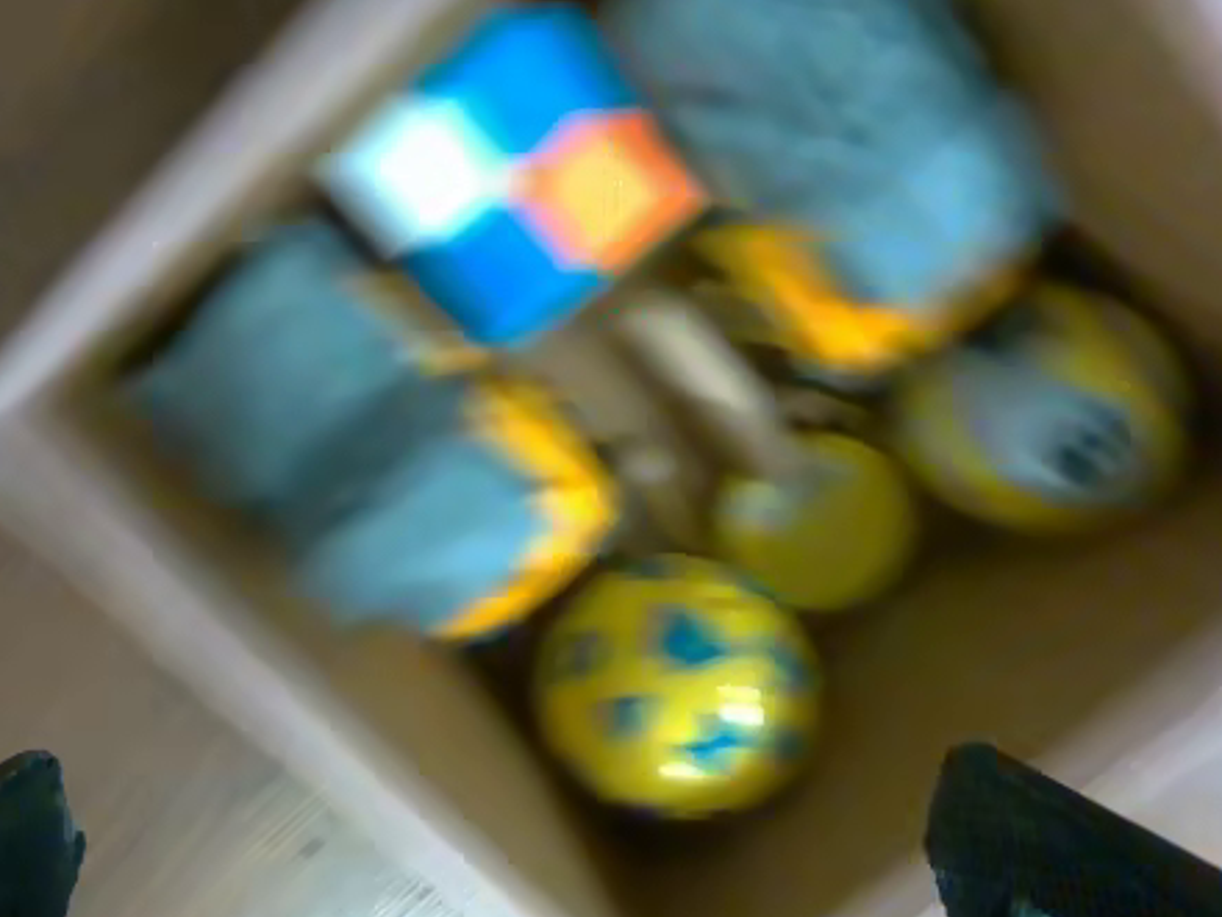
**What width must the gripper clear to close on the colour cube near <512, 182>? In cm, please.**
About 5.7 cm, judging by the image.

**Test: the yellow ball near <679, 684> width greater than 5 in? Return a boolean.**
false

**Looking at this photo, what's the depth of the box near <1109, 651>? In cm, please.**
18.3 cm or so.

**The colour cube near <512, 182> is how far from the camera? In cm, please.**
18.1 cm, roughly.

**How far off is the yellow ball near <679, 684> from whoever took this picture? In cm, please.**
About 19.9 cm from the camera.

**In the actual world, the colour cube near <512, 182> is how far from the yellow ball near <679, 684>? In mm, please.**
roughly 113 mm

